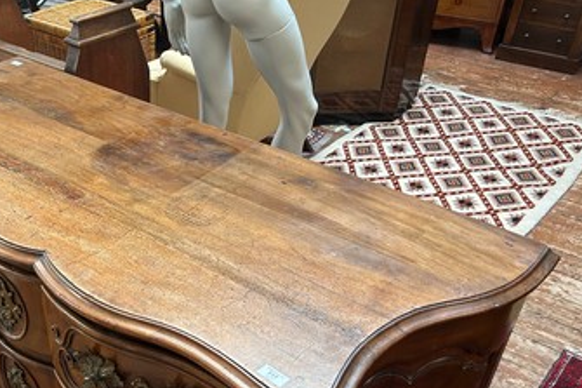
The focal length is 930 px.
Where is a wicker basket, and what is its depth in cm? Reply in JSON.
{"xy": [73, 9], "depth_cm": 330.2}
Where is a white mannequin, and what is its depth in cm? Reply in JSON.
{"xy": [242, 6], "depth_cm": 240.9}
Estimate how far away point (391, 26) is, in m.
3.726
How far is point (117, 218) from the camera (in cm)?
186.9
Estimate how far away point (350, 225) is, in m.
1.826
